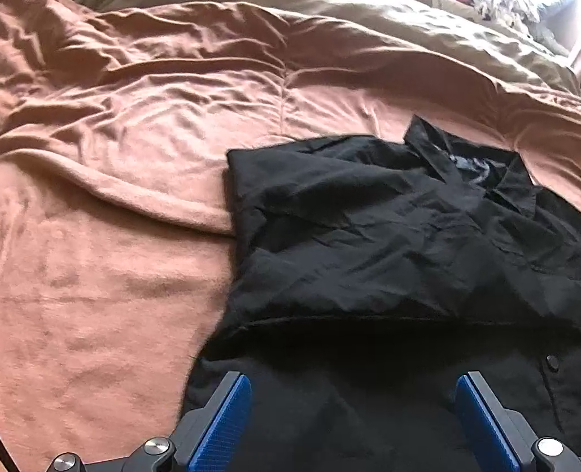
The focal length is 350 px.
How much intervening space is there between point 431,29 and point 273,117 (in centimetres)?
56.7

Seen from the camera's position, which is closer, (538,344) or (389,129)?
(538,344)

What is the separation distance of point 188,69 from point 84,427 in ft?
1.487

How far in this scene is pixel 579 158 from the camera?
1.675ft

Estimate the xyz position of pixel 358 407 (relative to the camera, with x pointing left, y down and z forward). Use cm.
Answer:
(-3.3, 8.8, 16.0)

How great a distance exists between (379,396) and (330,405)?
28mm

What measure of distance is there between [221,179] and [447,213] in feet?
0.622

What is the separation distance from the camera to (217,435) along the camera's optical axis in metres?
0.083

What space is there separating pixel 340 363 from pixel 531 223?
276 mm

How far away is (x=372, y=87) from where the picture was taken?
1.645 feet

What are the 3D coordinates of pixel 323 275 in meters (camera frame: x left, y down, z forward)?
(-0.019, 0.023, 0.200)

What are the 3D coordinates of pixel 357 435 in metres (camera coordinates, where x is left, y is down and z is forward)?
(-0.030, 0.098, 0.149)

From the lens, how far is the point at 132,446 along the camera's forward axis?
0.137 meters

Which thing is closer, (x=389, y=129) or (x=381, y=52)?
(x=389, y=129)

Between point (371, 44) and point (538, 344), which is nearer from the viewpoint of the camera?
point (538, 344)

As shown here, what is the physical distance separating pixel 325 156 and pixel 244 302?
0.607 ft

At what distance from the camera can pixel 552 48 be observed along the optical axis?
1208mm

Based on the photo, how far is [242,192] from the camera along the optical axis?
0.827ft

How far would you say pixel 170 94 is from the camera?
39.7 cm

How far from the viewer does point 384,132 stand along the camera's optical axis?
40.7cm

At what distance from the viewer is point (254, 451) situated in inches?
5.26

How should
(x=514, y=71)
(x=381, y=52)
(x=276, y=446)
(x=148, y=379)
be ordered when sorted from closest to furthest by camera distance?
(x=276, y=446)
(x=148, y=379)
(x=381, y=52)
(x=514, y=71)

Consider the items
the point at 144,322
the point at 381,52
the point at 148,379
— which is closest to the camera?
the point at 148,379
